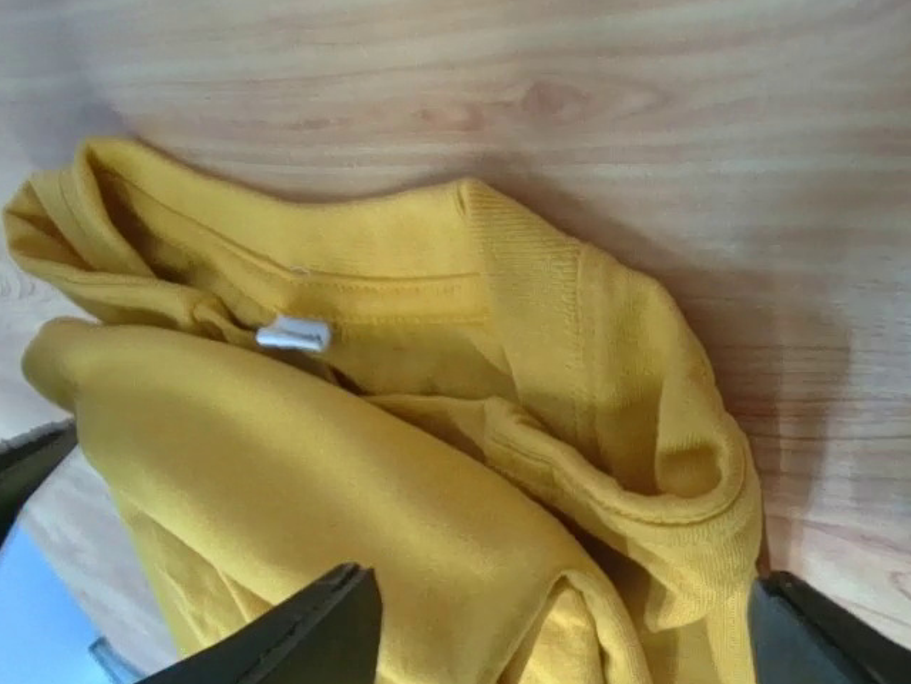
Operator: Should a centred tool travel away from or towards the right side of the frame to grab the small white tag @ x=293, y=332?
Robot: Away from.
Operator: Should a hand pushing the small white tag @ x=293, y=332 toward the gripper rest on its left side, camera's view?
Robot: Yes.
